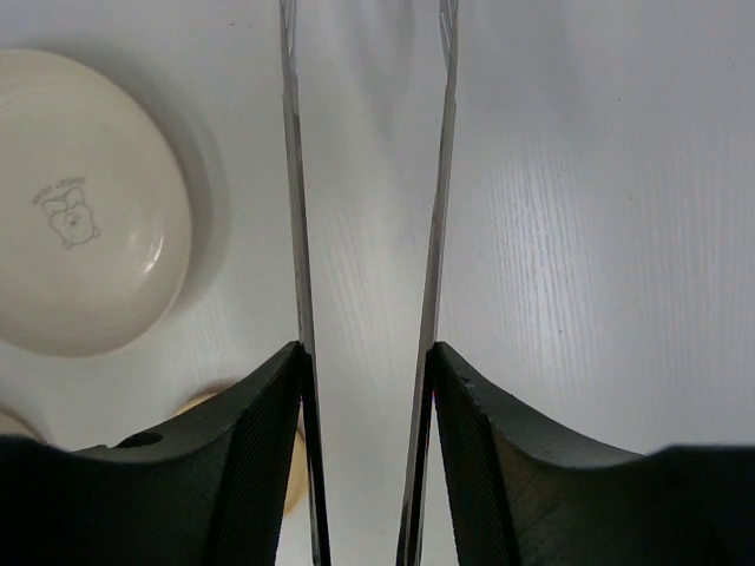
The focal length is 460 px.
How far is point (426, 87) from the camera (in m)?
0.278
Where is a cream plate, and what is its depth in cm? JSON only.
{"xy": [96, 215], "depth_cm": 31.2}
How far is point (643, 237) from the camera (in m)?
0.289
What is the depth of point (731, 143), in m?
0.272
